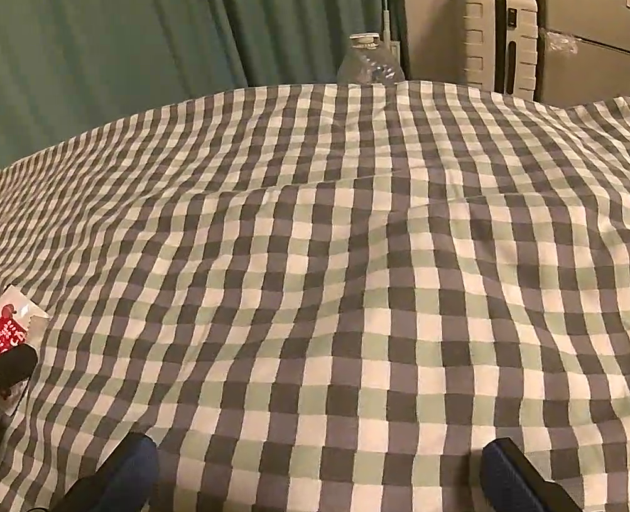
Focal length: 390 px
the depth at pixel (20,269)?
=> 0.229 meters.
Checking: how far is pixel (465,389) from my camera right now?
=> 0.110 meters.
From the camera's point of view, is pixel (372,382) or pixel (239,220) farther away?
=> Pixel (239,220).
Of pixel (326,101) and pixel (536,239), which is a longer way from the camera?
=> Pixel (326,101).
